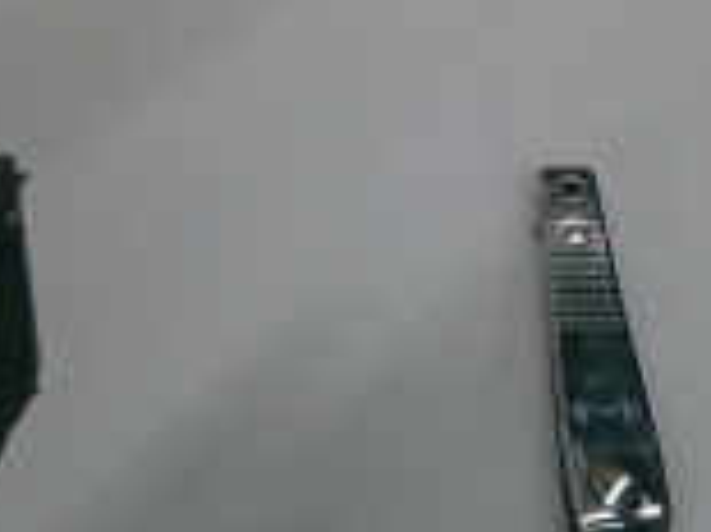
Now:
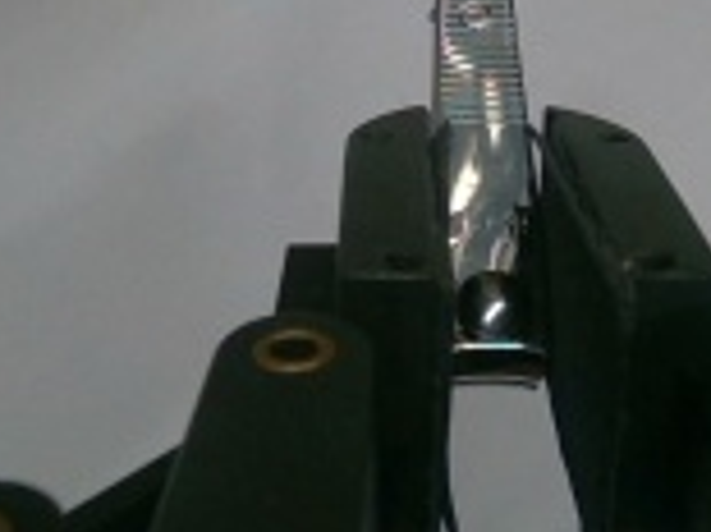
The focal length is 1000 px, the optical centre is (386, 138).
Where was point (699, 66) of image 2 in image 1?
out of view
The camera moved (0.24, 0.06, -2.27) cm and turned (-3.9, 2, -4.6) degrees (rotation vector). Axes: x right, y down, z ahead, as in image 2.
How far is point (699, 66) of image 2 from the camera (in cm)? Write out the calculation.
In image 1: out of view, so can't triangulate
Estimated depth: about 20.0 cm
